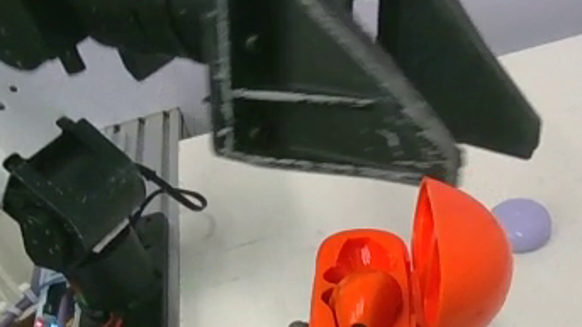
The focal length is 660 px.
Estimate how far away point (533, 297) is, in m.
0.47
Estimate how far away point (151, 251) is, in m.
0.57
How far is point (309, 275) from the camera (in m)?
0.53
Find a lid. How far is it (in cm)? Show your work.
Position in the image: (462, 256)
Endpoints: (413, 266), (511, 266)
Size in the image = 511 - 413 = 98 px
True size ≈ 1.9 cm
Depth = focal length * true size / size in the image = 660 * 1.9 / 98 = 12.8 cm
